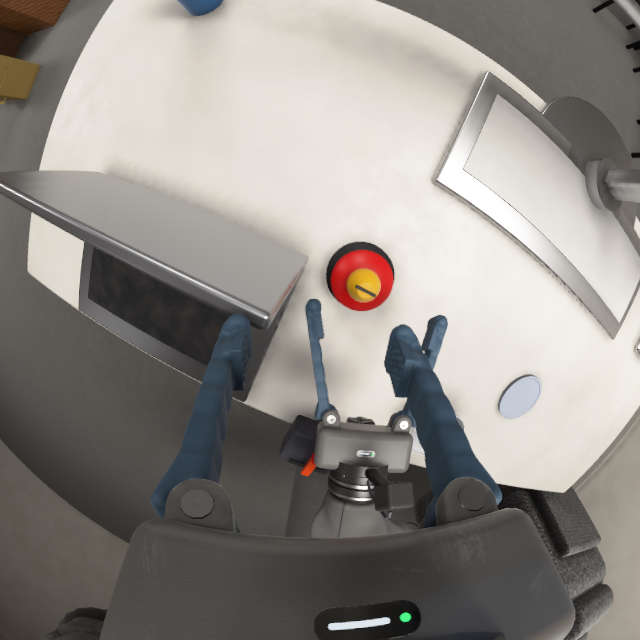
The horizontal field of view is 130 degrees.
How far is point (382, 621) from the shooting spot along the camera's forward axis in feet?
0.090

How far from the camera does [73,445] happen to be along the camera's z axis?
1.899 meters

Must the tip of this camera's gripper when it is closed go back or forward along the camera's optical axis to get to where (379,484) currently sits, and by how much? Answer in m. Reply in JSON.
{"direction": "forward", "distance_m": 0.030}

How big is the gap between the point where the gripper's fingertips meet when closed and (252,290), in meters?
0.063

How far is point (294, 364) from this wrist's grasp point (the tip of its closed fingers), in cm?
32.0

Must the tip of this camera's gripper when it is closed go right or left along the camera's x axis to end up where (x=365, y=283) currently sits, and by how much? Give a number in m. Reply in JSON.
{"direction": "right", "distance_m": 0.055}

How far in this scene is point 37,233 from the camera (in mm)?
416

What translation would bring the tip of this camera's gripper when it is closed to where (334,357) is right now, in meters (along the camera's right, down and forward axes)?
(0.024, 0.049, 0.300)

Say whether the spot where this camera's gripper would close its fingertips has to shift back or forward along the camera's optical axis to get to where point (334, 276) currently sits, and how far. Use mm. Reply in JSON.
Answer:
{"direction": "forward", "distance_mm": 203}

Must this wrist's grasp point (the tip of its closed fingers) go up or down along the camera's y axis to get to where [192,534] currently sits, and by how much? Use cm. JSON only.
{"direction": "down", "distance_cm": 2.9}

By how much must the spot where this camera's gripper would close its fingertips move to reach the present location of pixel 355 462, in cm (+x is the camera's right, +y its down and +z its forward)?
(3.5, 12.7, 7.8)

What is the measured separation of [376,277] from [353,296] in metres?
0.038

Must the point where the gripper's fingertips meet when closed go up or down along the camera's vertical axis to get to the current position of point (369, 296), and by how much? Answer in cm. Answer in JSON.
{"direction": "up", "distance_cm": 4.4}

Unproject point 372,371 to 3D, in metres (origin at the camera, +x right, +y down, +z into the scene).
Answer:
(0.092, 0.090, 0.482)

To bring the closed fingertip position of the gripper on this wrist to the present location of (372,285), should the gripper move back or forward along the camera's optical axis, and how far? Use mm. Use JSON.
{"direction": "forward", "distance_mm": 162}

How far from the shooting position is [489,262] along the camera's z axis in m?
0.398

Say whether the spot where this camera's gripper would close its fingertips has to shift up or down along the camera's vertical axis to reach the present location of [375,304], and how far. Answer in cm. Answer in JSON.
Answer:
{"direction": "up", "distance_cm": 3.7}

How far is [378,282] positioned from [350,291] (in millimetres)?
38

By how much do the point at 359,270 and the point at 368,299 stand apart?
0.039 m

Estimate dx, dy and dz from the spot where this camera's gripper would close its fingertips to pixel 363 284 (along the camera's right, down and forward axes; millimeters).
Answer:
(53, -58, 162)
